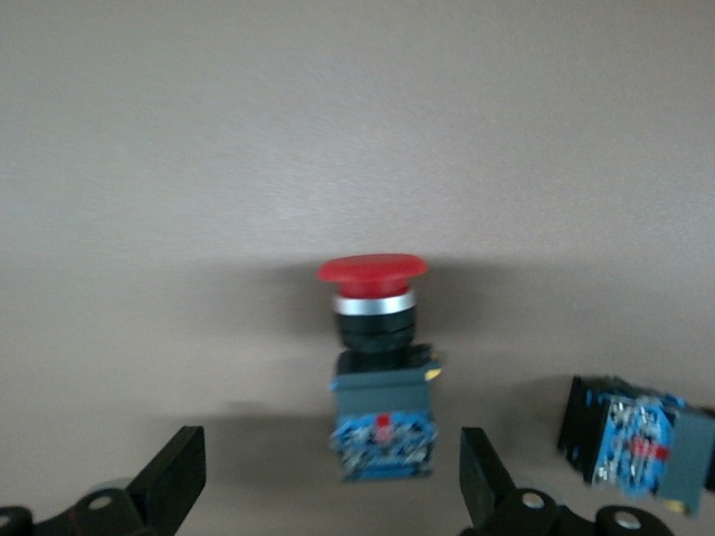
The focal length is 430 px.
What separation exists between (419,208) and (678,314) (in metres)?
0.11

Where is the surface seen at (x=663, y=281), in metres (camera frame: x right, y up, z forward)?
(0.122, -0.004, 0.173)

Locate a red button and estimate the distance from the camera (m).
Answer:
(373, 336), 0.149 m

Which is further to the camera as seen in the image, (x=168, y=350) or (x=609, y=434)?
(x=168, y=350)

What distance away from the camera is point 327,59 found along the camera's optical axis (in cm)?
16.8

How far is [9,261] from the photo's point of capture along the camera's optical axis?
0.17m

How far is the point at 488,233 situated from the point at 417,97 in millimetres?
60

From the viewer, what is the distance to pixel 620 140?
169mm

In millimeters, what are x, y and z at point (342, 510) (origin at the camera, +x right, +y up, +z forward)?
(-8, -99, 180)

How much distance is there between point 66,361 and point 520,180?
0.20 meters

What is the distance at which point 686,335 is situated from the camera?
174 mm

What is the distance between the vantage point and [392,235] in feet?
0.56

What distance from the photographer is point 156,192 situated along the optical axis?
17.2 cm

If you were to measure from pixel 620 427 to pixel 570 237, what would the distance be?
0.236ft

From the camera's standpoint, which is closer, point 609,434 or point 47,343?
point 609,434

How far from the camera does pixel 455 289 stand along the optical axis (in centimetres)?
17.4

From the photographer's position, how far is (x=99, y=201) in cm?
17.2
